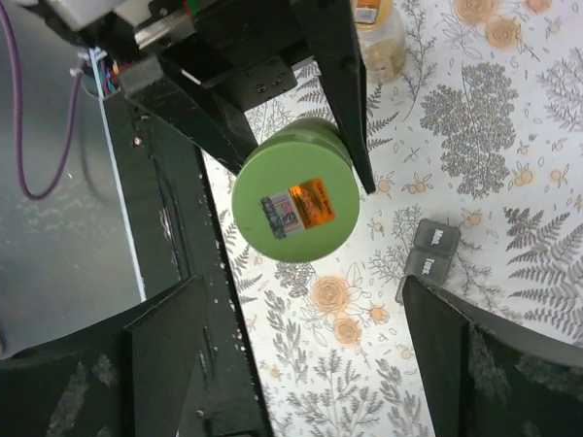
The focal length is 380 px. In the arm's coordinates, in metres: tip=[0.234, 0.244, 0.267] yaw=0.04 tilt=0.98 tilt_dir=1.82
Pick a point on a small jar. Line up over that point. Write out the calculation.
Small jar: pixel (379, 24)
Where the gripper would land: (380, 274)
Error right in the picture ≈ 0.016 m
Error up in the picture ≈ 0.204 m
Picture right, in the arm's axes = (cos(yaw), sin(yaw)) = (cos(0.04), sin(0.04)) = (0.999, 0.040)
Picture up, in the arm's axes = (-sin(yaw), cos(yaw)) = (-0.040, 0.999)
Move = error right * picture right + error up * picture up = 0.016 * (0.999, 0.040) + 0.204 * (-0.040, 0.999) = (0.008, 0.204) m
Target = tip + move = (0.234, 0.244) + (0.008, 0.204) = (0.242, 0.448) m
Length of the move = sqrt(0.008^2 + 0.204^2) = 0.204 m
Lined up before the move (within 0.02 m)? 0.204 >= 0.02, so no
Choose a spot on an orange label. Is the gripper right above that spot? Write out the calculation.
Orange label: pixel (310, 198)
Where the gripper would land: (380, 274)
Error right in the picture ≈ 0.005 m (measured parallel to the ground, though from here the point appears left of the landing spot)
Error up in the picture ≈ 0.034 m
Picture right, in the arm's axes = (cos(yaw), sin(yaw)) = (cos(0.04), sin(0.04)) = (0.999, 0.040)
Picture up, in the arm's axes = (-sin(yaw), cos(yaw)) = (-0.040, 0.999)
Move = error right * picture right + error up * picture up = 0.005 * (0.999, 0.040) + 0.034 * (-0.040, 0.999) = (0.004, 0.034) m
Target = tip + move = (0.234, 0.244) + (0.004, 0.034) = (0.238, 0.278) m
Length of the move = sqrt(0.004^2 + 0.034^2) = 0.034 m
Lined up (within 0.02 m)? 0.034 >= 0.02, so no
